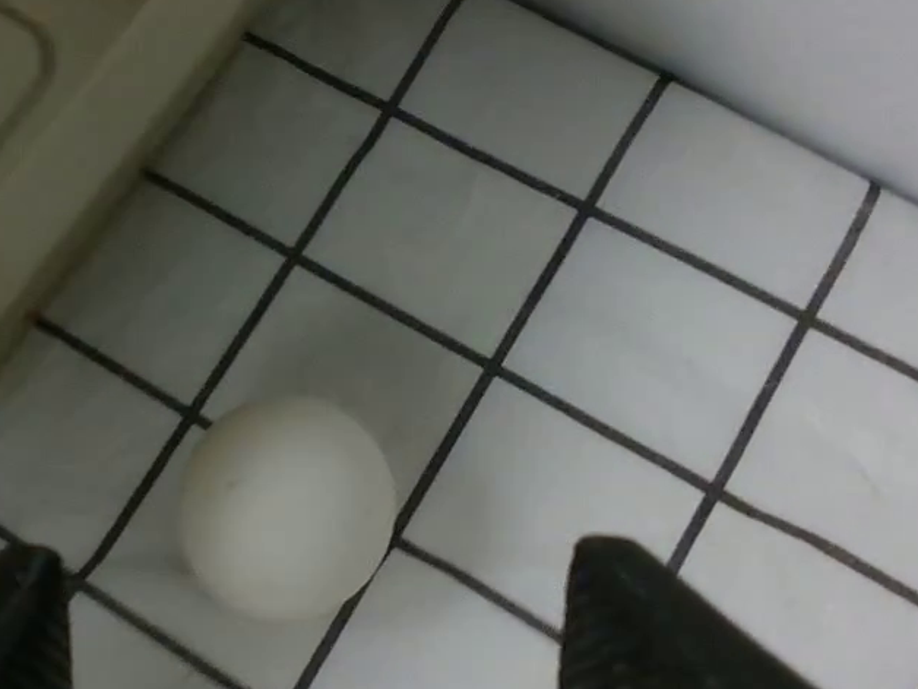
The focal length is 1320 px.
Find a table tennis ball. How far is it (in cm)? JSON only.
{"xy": [287, 505], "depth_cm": 24.8}
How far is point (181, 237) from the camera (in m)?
0.297
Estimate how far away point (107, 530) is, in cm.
27.5
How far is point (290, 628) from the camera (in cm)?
26.6
